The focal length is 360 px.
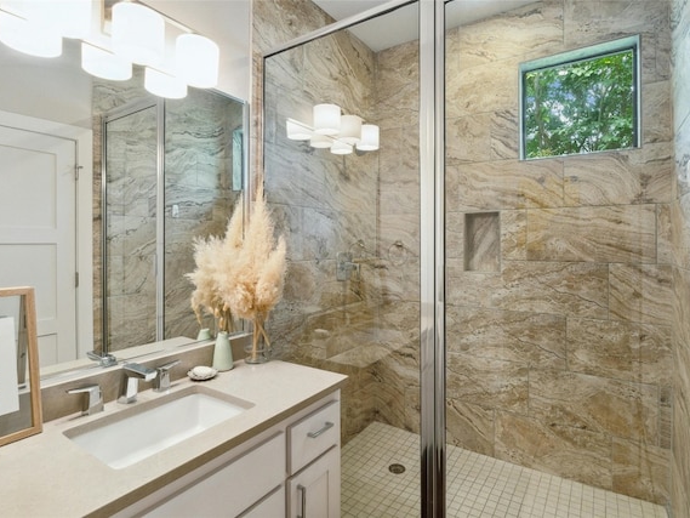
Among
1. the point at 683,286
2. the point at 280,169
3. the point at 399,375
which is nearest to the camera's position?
the point at 683,286

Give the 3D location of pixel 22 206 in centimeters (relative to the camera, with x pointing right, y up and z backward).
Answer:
(-92, 15, -107)

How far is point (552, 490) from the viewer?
4.98 ft

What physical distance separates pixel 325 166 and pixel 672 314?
1.45 metres

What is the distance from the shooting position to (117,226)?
127 centimetres

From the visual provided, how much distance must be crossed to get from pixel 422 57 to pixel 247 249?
3.40ft

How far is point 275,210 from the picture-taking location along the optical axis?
1783mm

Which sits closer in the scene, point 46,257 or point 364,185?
point 46,257

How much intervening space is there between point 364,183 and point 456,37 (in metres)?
0.69

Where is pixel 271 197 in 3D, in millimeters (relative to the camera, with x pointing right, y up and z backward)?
(-365, 308, -1805)

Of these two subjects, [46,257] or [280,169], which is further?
[280,169]

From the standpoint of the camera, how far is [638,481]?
1370mm

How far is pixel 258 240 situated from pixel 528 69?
1.33 m

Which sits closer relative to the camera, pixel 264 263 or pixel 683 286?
pixel 683 286

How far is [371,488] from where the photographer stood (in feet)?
5.06

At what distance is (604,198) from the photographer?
137 centimetres

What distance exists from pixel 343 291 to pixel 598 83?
4.31ft

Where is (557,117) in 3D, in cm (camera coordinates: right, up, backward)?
(87, 58, -144)

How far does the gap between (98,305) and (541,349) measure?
1773 millimetres

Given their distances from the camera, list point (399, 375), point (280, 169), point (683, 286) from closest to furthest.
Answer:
1. point (683, 286)
2. point (399, 375)
3. point (280, 169)

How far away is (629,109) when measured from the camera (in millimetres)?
1288

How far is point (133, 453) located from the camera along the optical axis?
45.2 inches

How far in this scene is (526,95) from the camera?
147 centimetres
